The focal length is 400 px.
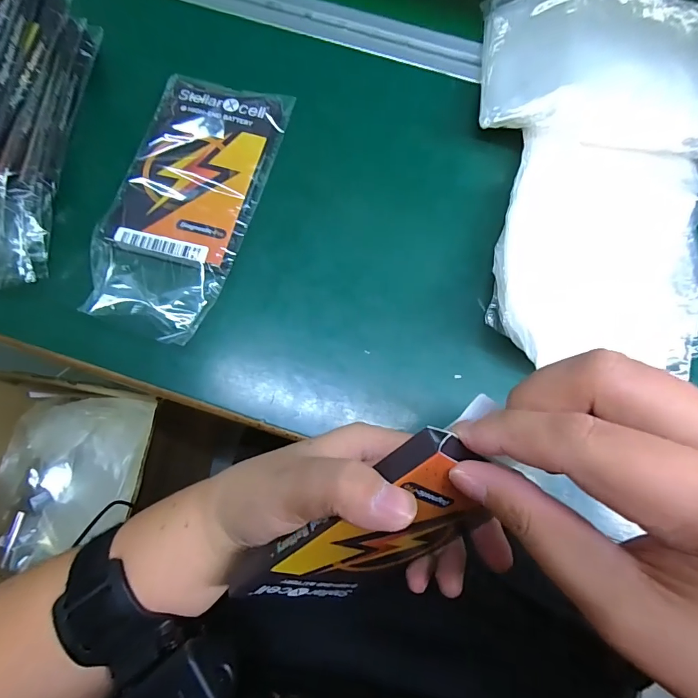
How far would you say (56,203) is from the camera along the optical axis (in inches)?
11.03

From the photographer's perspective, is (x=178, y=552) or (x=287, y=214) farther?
(x=287, y=214)

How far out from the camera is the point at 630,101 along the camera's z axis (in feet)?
0.883

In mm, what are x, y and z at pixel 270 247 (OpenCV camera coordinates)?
(-53, -68, 270)

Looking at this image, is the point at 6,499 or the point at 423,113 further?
the point at 6,499

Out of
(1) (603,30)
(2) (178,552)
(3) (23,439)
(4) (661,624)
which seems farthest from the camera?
(3) (23,439)

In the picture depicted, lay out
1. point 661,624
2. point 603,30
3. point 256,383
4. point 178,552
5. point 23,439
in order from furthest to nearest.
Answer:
point 23,439 → point 603,30 → point 256,383 → point 178,552 → point 661,624

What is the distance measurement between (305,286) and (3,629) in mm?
233

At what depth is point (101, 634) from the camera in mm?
189

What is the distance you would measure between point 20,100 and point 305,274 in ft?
0.656

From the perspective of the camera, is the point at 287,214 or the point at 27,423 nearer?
the point at 287,214

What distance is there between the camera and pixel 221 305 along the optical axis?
0.824 ft

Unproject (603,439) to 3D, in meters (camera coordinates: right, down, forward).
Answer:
(0.068, 0.024, 0.107)

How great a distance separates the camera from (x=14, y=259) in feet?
0.805

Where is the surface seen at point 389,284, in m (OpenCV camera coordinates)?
(0.027, -0.043, 0.270)

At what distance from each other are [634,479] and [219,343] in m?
0.212

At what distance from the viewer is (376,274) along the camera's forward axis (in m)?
0.272

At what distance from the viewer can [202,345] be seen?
243mm

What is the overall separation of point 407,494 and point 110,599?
15.6cm

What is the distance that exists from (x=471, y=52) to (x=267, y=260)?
0.795 ft

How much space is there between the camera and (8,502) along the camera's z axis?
806 millimetres

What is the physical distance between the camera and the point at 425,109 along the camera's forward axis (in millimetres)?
307

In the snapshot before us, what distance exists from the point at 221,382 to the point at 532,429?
0.181 metres
